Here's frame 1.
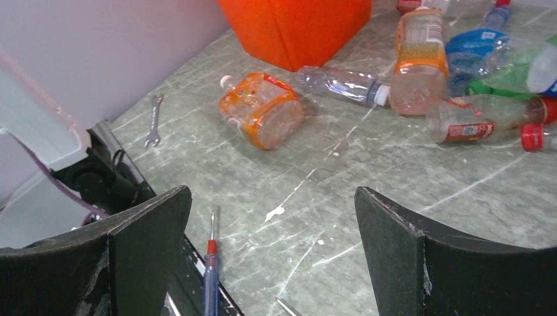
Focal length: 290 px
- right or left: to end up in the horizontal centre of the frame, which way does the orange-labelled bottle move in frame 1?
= left
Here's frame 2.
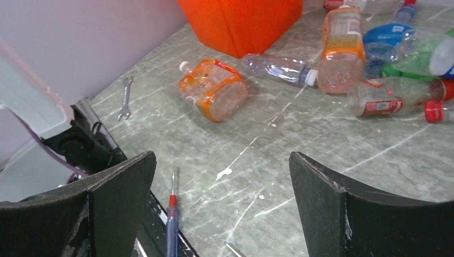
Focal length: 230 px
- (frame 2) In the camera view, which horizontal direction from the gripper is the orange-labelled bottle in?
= right
